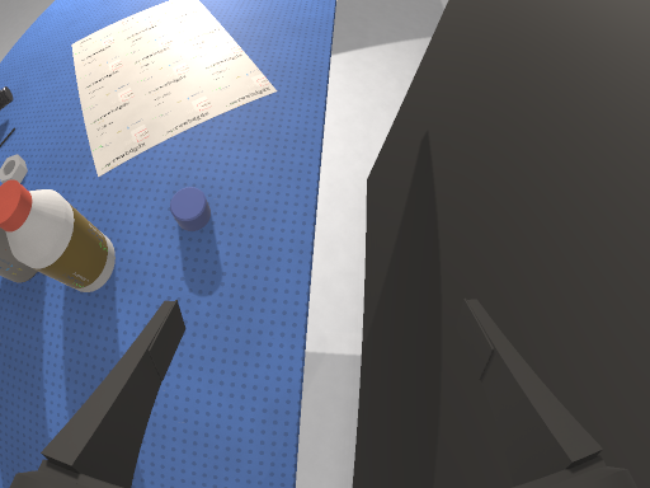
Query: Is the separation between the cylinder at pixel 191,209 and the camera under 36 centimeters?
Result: Yes
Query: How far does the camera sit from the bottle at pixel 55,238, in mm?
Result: 166
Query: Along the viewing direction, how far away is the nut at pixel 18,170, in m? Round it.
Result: 0.25
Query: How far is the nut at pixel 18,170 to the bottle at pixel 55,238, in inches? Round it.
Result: 8
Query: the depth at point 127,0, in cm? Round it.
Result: 39
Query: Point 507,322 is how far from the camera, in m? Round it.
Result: 0.34
